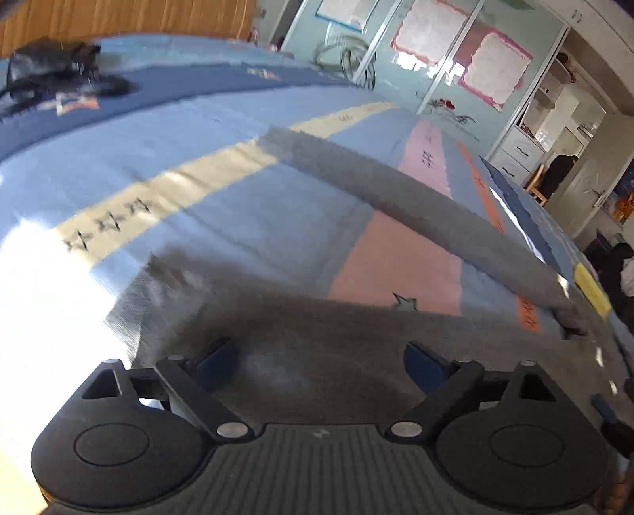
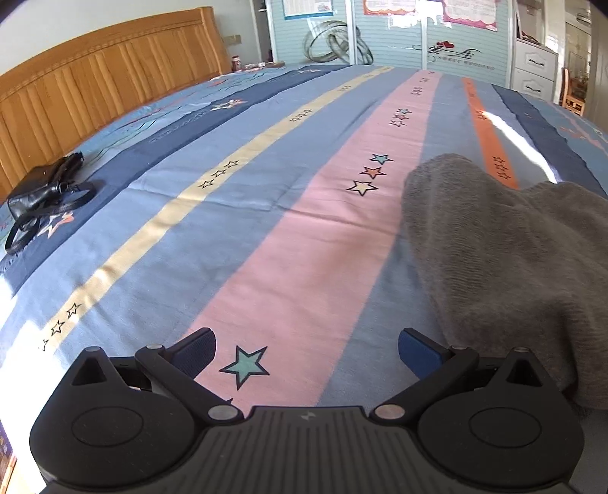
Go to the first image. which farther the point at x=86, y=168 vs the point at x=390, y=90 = point at x=390, y=90
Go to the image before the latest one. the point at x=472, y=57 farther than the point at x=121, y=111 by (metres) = 1.35
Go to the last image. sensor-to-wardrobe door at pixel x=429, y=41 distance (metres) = 1.54
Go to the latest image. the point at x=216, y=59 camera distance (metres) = 1.39
